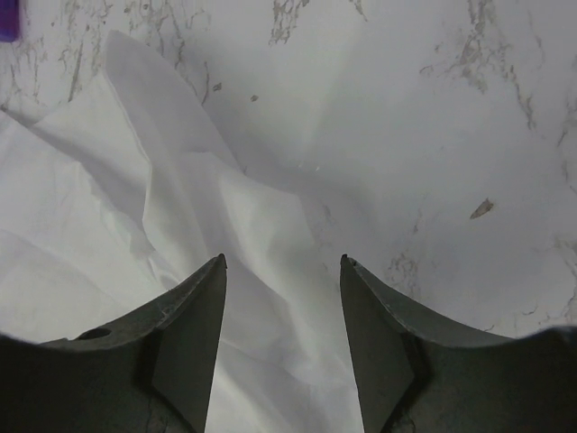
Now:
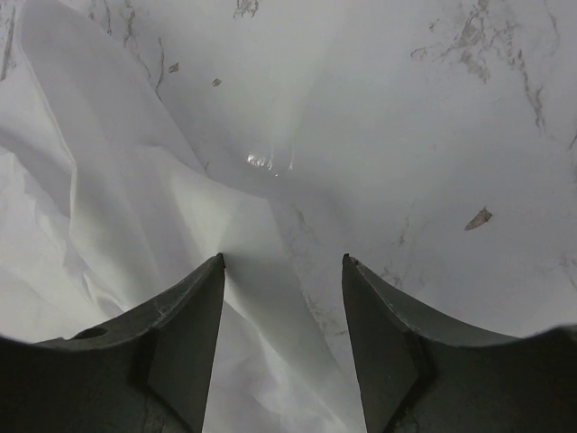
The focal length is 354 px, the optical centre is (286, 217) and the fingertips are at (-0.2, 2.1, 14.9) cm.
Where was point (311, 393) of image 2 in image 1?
[339, 364]
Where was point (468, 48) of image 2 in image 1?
[468, 65]
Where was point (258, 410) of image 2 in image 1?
[291, 382]
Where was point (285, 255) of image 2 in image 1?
[314, 244]
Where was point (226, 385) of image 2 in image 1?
[263, 358]
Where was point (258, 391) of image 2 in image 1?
[290, 365]
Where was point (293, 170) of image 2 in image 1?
[320, 171]
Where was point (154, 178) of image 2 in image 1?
[203, 178]
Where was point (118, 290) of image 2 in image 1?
[179, 268]
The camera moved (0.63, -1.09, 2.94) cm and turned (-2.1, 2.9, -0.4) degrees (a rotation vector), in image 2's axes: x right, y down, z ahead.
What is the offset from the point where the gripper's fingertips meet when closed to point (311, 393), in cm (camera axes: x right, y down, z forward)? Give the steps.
Same point in image 1: (339, 364)
Lens distortion: small
Without the rotation = (339, 364) rotated by (2.1, -2.9, 0.4) degrees = (319, 348)
Parallax in y = 348 − 393 = -45 px
Pixels from centre = 348 − 217 = 131 px
Depth = (focal length × move down − pixels from centre × move ahead) ÷ parallax = (354 × (-1.09) − 131 × 2.94) ÷ (-45) = (-385.86 − 385.14) ÷ (-45) = -771 ÷ (-45) = 17.1 cm
Right of the camera = (x − centre x) × depth ÷ focal length = (311 − 286) × 17.1 ÷ 354 = 1.2 cm
Down from the camera = (y − centre y) × depth ÷ focal length = (393 − 217) × 17.1 ÷ 354 = 8.5 cm
Offset = (right, down, depth) − fingertips = (1.2, 8.5, 17.1) − (-0.2, 2.1, 14.9) = (1.4, 6.4, 2.2) cm
Between the fingers? no
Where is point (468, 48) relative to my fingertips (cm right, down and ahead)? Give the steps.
Same point in image 1: (468, 65)
Lens distortion: small
Without the rotation = (468, 65) rotated by (2.1, -2.9, 0.4) degrees = (450, 55)
Parallax in x = 450 − 468 = -18 px
Pixels from centre = 450 − 286 = 164 px
Depth = (focal length × move right − pixels from centre × move ahead) ÷ parallax = (354 × 0.63 − 164 × 2.94) ÷ (-18) = (223.02 − 482.16) ÷ (-18) = -259.14 ÷ (-18) = 14.4 cm
Right of the camera ≈ 7.5 cm
Down from the camera ≈ -7.0 cm
Offset = (right, down, depth) − fingertips = (7.5, -7.0, 14.4) − (-0.2, 2.1, 14.9) = (7.7, -9.1, -0.5) cm
Between the fingers? no
